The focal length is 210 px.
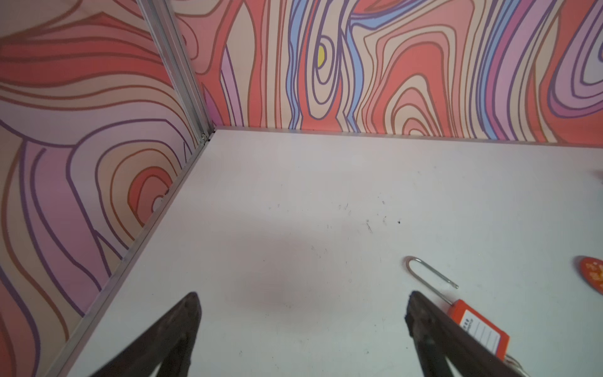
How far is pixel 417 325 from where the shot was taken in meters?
0.086

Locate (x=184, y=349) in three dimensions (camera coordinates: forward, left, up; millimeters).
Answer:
(84, 47, -61)

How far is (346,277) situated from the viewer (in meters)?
0.258

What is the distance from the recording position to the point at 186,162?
46.2 centimetres

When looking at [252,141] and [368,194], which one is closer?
[368,194]

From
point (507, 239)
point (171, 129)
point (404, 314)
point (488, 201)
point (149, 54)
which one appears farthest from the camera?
point (171, 129)

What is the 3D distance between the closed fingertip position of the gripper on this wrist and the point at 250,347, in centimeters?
16.8

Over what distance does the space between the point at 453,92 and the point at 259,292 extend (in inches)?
18.73

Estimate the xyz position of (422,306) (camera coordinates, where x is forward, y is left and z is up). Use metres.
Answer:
(0.083, -0.047, -0.044)

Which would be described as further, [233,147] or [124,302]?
[233,147]

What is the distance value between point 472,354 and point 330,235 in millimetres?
235

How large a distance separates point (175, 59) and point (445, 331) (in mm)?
505

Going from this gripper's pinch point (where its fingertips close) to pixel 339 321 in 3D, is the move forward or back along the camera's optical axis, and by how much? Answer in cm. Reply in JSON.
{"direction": "forward", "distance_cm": 13.4}

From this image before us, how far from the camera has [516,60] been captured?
36.6cm

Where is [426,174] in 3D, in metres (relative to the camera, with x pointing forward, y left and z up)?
(0.369, -0.216, 0.017)

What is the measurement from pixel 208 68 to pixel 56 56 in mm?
222

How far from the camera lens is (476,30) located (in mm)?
346

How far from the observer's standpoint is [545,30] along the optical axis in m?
0.336

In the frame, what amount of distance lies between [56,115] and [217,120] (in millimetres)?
278

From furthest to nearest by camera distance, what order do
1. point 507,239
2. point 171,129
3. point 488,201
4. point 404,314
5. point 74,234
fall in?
point 171,129
point 488,201
point 507,239
point 74,234
point 404,314

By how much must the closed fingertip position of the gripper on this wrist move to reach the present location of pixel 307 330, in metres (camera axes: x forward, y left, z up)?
(0.130, -0.005, -0.093)

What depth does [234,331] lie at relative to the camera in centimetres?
22.4

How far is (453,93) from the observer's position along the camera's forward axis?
0.411m

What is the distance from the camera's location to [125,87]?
0.317 meters

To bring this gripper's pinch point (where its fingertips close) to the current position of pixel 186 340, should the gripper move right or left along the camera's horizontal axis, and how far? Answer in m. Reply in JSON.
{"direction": "left", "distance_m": 0.046}

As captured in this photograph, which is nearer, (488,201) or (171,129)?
(488,201)

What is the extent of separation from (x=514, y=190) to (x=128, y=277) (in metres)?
0.576
